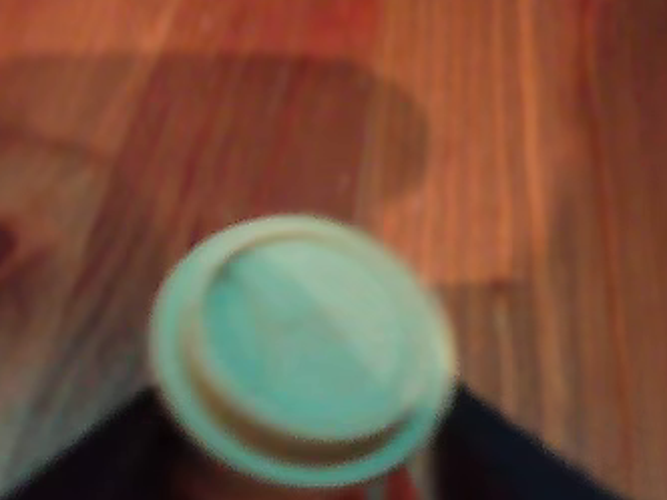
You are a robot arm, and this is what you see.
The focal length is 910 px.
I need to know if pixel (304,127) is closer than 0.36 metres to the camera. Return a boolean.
True

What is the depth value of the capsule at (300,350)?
0.104 metres.

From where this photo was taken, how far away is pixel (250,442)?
0.100 metres.

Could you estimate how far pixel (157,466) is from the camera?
0.119 metres.

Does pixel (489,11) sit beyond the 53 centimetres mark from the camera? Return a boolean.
False

